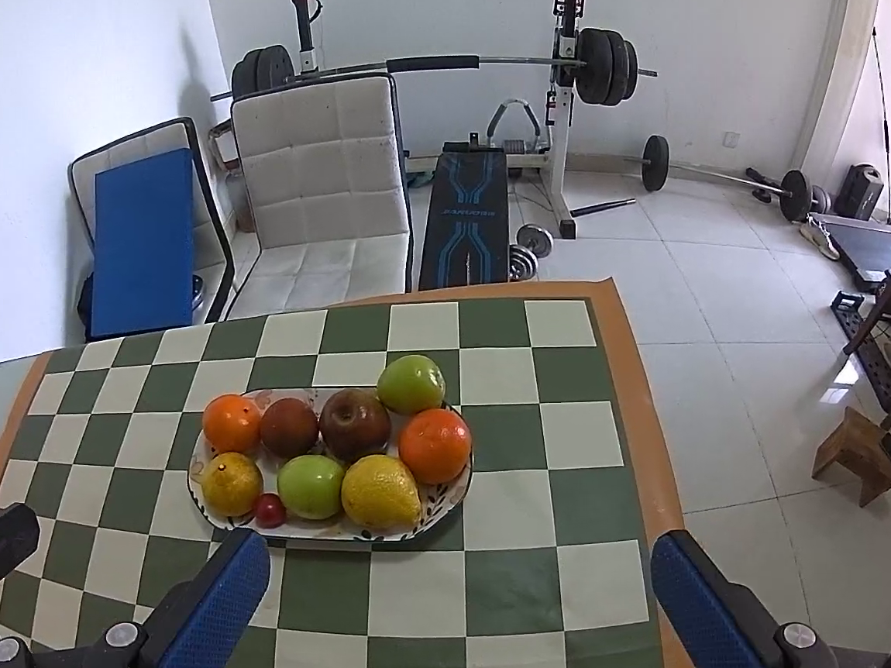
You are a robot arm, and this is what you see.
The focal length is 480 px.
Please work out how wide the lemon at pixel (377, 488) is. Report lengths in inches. 2.3 inches
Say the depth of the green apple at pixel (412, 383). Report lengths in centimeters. 41.3 centimeters
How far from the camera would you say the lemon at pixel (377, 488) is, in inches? 14.0 inches
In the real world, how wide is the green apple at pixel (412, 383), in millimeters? 61 millimeters
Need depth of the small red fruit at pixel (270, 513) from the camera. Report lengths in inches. 14.9 inches
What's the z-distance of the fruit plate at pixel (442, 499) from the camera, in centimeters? 40.2 centimeters
